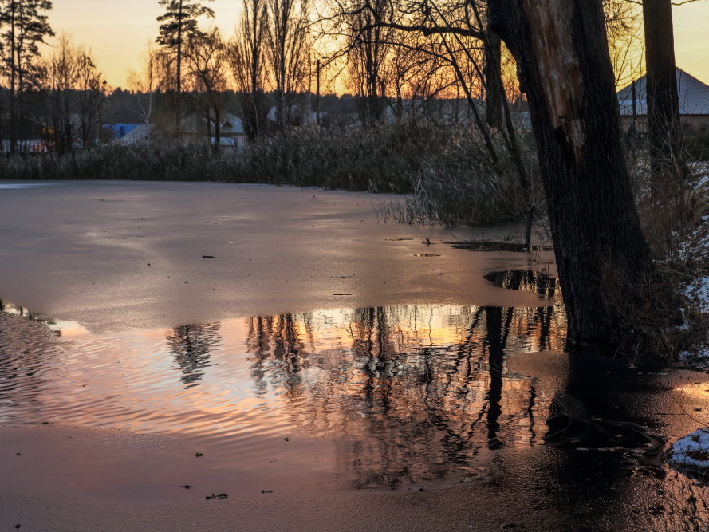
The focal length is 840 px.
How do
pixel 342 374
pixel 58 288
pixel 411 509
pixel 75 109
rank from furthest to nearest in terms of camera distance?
pixel 75 109, pixel 58 288, pixel 342 374, pixel 411 509

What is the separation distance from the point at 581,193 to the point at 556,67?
76cm

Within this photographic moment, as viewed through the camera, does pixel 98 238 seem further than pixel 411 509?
Yes

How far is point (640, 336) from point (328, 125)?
887 inches

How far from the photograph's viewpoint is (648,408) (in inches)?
152

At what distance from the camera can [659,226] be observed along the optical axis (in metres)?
6.38

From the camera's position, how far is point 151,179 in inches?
1208

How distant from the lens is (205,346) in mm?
5027

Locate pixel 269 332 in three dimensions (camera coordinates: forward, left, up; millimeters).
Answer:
(5456, 552, -432)

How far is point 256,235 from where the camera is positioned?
447 inches

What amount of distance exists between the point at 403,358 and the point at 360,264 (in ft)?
12.8

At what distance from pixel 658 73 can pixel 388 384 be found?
866cm

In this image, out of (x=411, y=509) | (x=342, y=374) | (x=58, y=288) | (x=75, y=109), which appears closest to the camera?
(x=411, y=509)

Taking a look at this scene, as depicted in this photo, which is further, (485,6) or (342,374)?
(485,6)

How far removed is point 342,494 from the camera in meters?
2.84

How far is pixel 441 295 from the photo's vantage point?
22.4 feet

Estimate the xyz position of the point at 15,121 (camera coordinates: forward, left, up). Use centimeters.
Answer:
(5007, 2041, 869)

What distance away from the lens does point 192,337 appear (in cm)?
527

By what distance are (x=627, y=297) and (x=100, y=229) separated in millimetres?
9149

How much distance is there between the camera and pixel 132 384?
421 cm

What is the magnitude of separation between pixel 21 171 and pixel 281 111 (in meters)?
11.7

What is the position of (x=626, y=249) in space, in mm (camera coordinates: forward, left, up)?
(5070, -1636, 101)
